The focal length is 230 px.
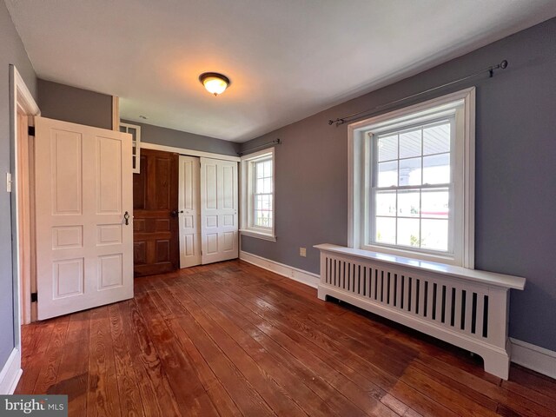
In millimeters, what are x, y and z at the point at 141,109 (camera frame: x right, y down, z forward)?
(-1885, -1371, 3180)

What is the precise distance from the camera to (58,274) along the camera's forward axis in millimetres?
2408

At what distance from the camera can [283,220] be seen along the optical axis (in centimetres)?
388

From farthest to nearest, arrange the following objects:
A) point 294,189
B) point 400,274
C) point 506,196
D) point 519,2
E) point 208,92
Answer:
point 294,189, point 208,92, point 400,274, point 506,196, point 519,2

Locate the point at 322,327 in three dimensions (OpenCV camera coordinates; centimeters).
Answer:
(43, 115, 224)

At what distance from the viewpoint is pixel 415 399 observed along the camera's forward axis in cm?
142

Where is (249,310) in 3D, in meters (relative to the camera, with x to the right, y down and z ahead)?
(-0.31, 1.14, 2.57)

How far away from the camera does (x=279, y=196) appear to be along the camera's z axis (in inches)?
156

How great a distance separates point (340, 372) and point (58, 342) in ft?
7.69

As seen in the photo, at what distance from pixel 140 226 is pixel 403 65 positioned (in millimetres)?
4104

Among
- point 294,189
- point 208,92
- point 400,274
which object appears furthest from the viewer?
point 294,189

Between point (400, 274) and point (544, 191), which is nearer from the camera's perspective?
point (544, 191)

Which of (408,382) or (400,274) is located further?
(400,274)

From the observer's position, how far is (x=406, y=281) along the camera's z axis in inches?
84.6

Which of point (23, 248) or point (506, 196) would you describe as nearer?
point (506, 196)

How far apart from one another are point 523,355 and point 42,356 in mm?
3638

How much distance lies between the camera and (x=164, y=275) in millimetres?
3791

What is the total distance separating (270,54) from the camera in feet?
6.60

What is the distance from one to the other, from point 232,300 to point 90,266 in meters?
1.63

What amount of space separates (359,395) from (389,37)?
2.56m

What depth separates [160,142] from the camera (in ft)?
12.8

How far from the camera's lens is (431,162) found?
232 cm

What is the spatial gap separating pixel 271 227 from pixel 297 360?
2677mm
